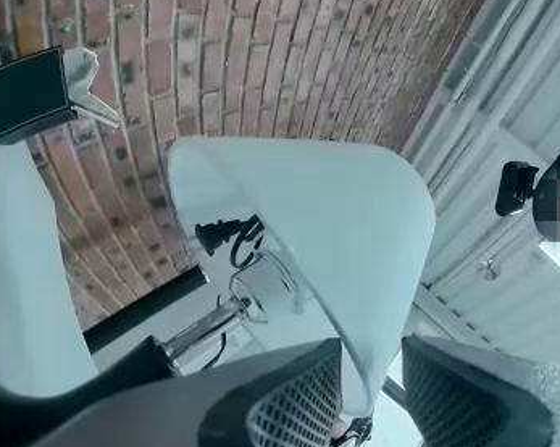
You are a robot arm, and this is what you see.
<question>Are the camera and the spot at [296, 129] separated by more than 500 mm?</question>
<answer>yes</answer>
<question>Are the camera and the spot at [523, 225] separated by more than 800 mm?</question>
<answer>yes</answer>
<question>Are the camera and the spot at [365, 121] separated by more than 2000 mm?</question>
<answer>no</answer>
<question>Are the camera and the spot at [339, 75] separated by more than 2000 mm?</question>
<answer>no</answer>
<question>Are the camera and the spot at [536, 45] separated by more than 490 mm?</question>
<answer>yes</answer>
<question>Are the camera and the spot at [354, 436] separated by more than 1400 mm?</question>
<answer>no</answer>
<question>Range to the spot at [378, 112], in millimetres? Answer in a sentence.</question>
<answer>In camera coordinates, the spot at [378, 112] has a depth of 1072 mm.</answer>
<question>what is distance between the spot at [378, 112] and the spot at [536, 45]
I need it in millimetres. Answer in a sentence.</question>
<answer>distance from the spot at [378, 112] to the spot at [536, 45] is roughly 989 mm</answer>
